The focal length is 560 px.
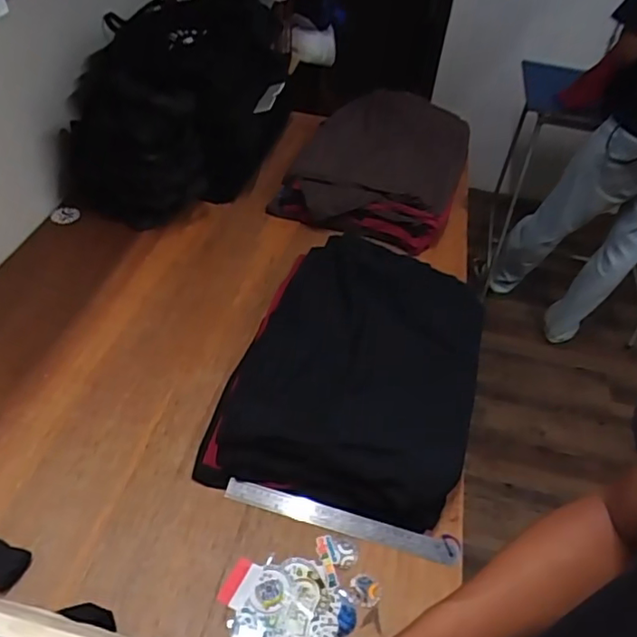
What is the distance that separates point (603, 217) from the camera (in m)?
2.360

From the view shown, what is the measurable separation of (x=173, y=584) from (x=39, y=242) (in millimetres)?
723

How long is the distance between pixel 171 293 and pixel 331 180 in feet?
1.419

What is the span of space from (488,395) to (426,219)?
954 millimetres

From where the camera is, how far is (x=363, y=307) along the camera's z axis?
3.302 ft

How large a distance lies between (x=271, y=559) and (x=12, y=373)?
507mm

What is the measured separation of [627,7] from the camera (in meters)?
1.598

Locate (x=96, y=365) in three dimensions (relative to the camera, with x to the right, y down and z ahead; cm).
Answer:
(-36.0, 7.6, 90.9)

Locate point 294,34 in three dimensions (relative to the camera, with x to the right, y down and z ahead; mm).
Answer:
(-78, -922, 1821)

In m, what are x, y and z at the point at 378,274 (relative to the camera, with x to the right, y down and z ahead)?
(0.114, -0.083, 1.065)

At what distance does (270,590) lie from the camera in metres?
0.704

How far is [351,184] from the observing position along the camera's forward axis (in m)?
1.224

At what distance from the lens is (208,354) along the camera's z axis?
3.164ft

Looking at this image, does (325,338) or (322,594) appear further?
(325,338)

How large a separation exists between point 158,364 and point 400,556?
1.572 feet

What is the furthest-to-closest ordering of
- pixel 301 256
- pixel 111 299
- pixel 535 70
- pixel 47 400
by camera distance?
pixel 535 70
pixel 301 256
pixel 111 299
pixel 47 400

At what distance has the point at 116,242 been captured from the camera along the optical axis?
3.730 ft

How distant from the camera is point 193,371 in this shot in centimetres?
92.8

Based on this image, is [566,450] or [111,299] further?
[566,450]

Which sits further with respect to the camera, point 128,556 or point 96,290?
point 96,290

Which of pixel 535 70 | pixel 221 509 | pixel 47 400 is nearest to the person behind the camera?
pixel 221 509

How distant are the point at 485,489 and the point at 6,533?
1379 mm

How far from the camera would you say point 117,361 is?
3.000 feet
